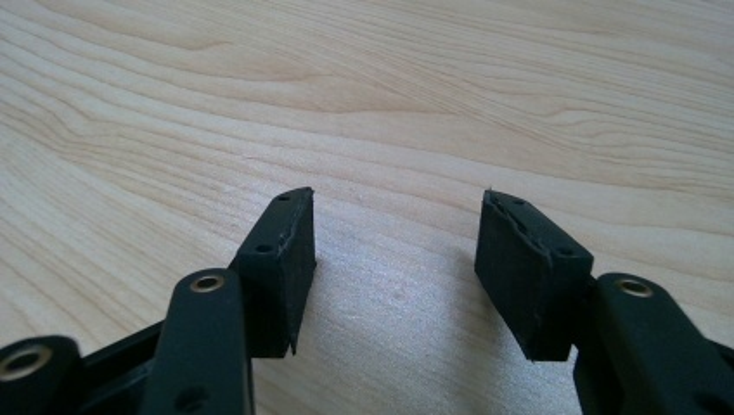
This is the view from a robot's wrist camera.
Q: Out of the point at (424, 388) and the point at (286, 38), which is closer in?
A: The point at (424, 388).
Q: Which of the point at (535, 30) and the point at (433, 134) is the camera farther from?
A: The point at (535, 30).
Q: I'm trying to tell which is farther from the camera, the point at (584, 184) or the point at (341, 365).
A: The point at (584, 184).
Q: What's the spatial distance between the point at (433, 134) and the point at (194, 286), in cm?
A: 10.3 cm.
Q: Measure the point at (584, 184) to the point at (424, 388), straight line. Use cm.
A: 8.8 cm.
